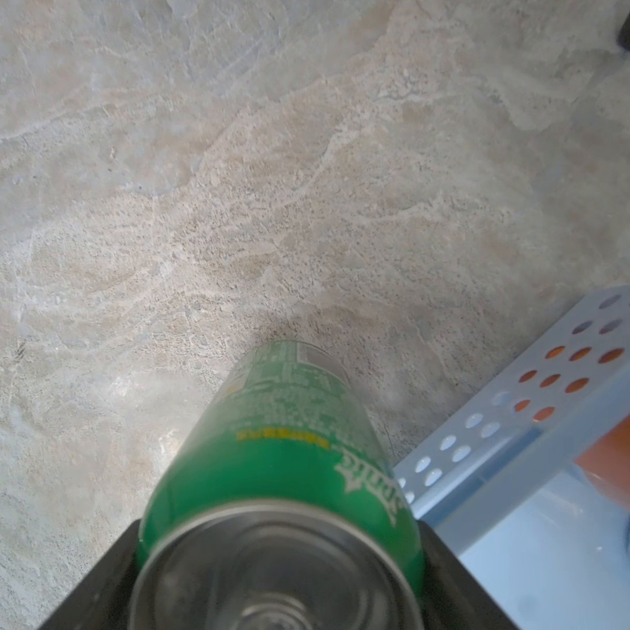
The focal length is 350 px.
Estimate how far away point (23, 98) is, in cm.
19.7
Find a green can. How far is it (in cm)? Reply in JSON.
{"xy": [281, 536], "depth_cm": 6.4}
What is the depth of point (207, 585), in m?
0.068
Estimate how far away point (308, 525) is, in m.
0.063
